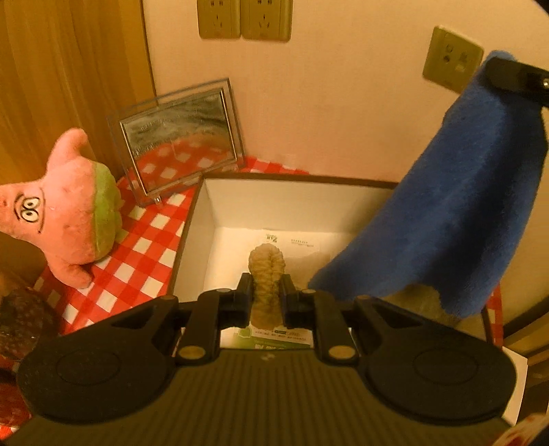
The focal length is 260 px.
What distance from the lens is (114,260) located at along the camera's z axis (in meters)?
0.354

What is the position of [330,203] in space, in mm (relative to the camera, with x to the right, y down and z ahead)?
(87, -20, 341)

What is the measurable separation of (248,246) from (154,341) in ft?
1.032

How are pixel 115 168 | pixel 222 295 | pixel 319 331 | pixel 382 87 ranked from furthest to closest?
pixel 115 168 → pixel 382 87 → pixel 222 295 → pixel 319 331

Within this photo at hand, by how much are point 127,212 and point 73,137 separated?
0.571ft

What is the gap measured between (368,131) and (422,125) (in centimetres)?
9.6

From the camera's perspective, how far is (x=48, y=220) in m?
0.244

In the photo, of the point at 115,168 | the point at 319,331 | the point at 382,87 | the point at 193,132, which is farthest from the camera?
the point at 115,168

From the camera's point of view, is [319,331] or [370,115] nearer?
[319,331]

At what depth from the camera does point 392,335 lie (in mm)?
63

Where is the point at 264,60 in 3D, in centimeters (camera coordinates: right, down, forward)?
(-0.5, -26.2, 36.8)

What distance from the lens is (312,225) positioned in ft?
1.253

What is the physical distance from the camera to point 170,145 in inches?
15.65

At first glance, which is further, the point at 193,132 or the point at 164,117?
the point at 193,132

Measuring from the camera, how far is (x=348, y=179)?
1.037 ft

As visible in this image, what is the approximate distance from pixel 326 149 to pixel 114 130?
0.371m

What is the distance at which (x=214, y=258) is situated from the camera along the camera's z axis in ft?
1.195

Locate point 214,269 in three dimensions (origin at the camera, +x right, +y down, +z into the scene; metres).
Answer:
(-0.075, 0.073, 0.354)

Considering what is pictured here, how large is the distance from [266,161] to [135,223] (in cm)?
28.1

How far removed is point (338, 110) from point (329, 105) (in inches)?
0.66

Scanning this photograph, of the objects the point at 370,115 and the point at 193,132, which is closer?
the point at 370,115

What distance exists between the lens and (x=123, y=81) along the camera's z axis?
38.8cm

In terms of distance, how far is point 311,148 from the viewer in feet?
1.530
